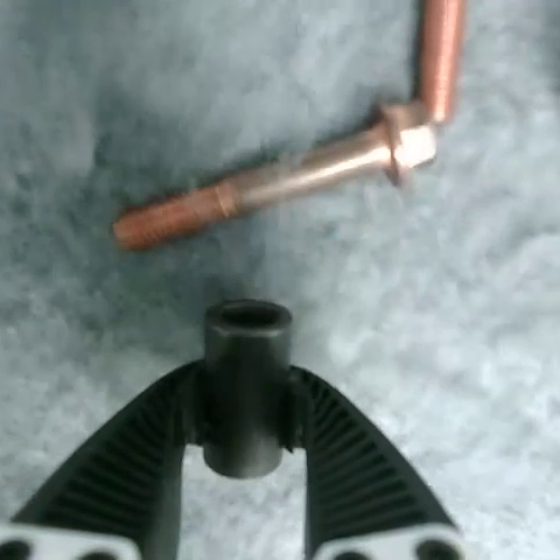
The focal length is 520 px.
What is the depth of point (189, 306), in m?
0.126
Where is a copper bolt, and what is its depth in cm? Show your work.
Position in the image: (398, 142)
Edges: (138, 249), (432, 128)
Span in the image = sqrt((432 - 138)**2 + (249 - 128)**2) = 318 px
True span ~ 7.1 cm
Distance from the camera = focal length * true span / span in the image = 520 * 7.1 / 318 = 11.6 cm
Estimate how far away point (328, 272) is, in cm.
12.6
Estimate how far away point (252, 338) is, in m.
0.105
